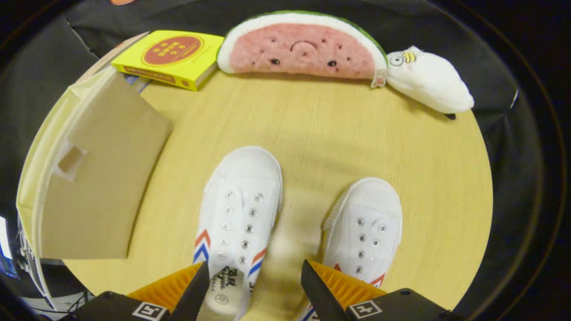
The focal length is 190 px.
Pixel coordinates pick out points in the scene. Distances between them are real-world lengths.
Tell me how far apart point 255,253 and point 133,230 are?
0.20 metres

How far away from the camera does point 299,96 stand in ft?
0.98

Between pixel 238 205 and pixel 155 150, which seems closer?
pixel 238 205

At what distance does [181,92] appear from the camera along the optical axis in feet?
1.02

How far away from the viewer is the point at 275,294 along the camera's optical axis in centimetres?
16.7

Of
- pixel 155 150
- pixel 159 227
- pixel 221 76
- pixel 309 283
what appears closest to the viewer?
pixel 309 283

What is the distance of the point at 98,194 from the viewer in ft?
0.44

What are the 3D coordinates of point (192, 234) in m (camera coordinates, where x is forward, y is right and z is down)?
(0.198, -0.113, 0.103)

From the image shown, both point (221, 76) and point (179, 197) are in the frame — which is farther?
point (221, 76)

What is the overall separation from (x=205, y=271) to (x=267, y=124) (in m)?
0.23

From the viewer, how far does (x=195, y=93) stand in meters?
0.31

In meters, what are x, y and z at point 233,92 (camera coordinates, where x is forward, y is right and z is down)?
(0.305, -0.085, -0.139)

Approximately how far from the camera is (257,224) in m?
0.17

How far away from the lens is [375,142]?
26.2cm

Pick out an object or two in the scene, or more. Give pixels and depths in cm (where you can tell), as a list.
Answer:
- white plush (428,80)
- watermelon-slice plush (302,45): 23.8 cm
- cardboard storage box (89,166)
- round wooden table (325,125): 27.2 cm
- yellow book-like box (171,56): 28.3 cm

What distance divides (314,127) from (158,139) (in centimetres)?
23.1

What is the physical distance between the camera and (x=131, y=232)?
0.19 m

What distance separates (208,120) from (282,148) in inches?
5.06
